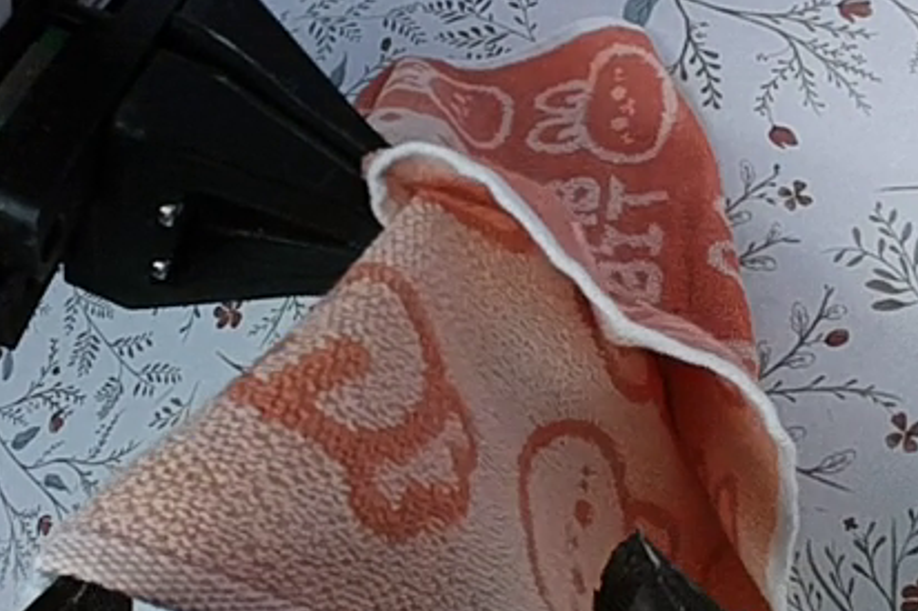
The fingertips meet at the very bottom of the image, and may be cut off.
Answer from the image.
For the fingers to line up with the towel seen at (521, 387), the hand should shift 1.1 in right.
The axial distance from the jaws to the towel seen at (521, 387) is 1.4 in.
